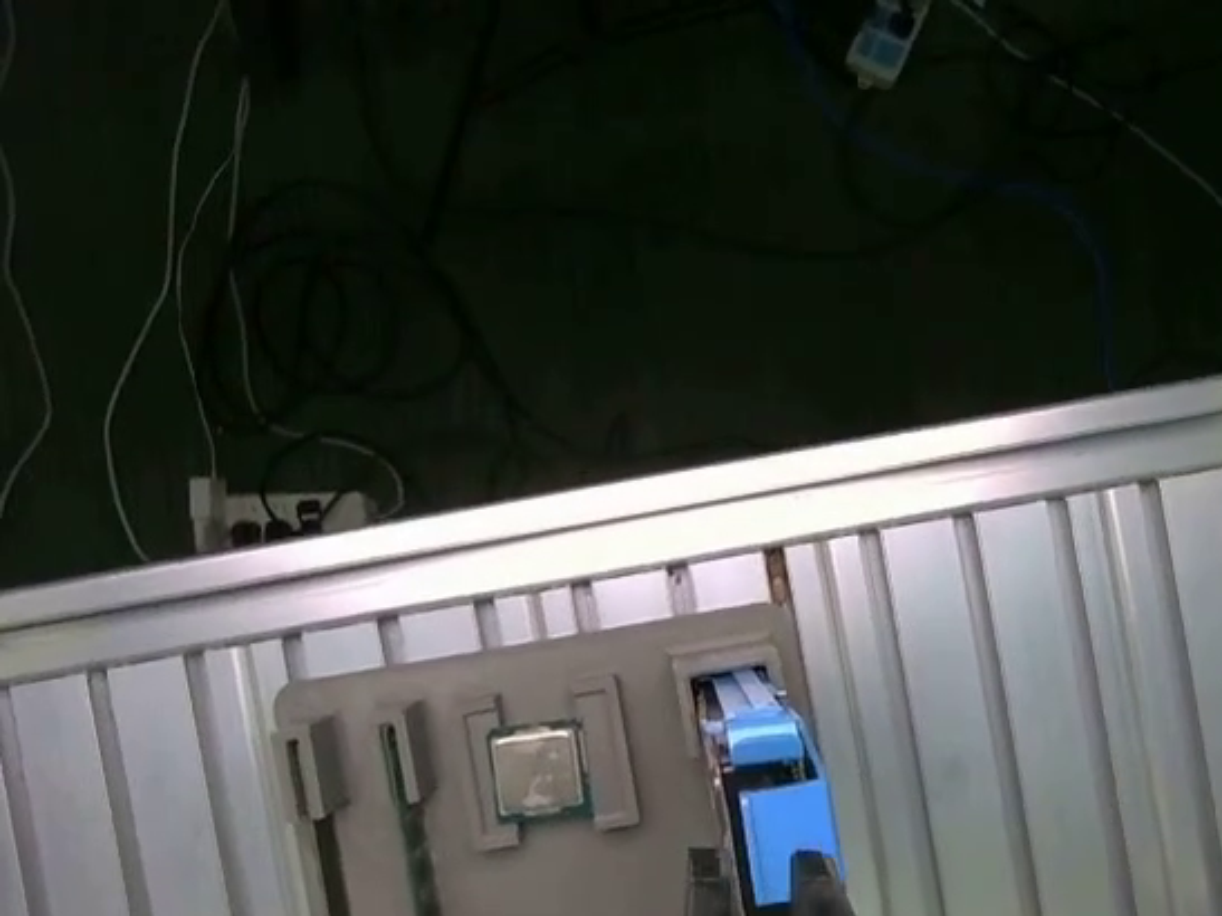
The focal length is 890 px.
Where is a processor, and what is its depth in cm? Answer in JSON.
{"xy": [539, 774], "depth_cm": 33.9}
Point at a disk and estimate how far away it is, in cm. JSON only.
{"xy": [760, 749], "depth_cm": 20.3}
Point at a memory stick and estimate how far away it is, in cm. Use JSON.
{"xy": [414, 859], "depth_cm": 33.1}
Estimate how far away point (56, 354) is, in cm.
119.7
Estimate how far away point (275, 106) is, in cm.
119.1
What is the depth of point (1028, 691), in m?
0.365
